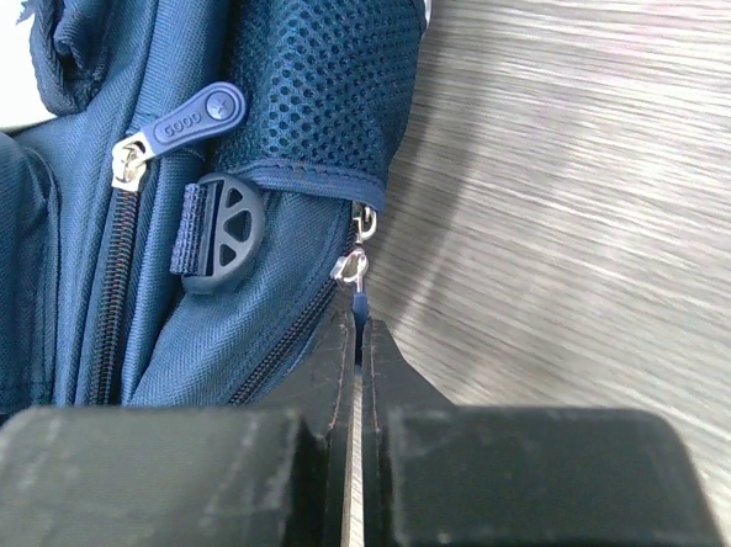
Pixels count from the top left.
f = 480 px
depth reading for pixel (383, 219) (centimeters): 21
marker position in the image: No marker in this image.
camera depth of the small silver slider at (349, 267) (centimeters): 14
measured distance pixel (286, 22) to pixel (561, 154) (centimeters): 11
